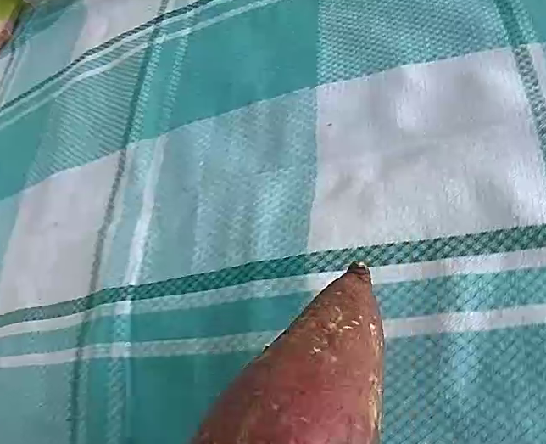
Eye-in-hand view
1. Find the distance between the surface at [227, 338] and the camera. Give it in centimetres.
16.5 cm.
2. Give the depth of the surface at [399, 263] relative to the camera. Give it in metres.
0.149 m.
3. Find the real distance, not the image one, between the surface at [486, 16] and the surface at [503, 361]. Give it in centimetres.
13.2 cm.
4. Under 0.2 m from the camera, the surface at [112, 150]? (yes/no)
No.
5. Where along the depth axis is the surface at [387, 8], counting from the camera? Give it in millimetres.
207 mm.
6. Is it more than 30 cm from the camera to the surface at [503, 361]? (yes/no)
No.
